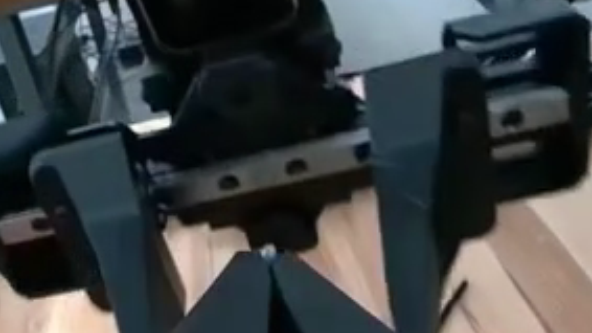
The scene depth at the surface at 235,132 is 20.0 centimetres.
Taking depth into account, the surface at 567,149 and the surface at 540,170 are 0.9 centimetres apart.
The surface at 137,283 has a depth from the camera of 15.5 centimetres.
Along the camera's viewing axis, the surface at 540,170 is 20.9 centimetres out.
From the lens, the surface at 567,149 is about 20.5 centimetres away.
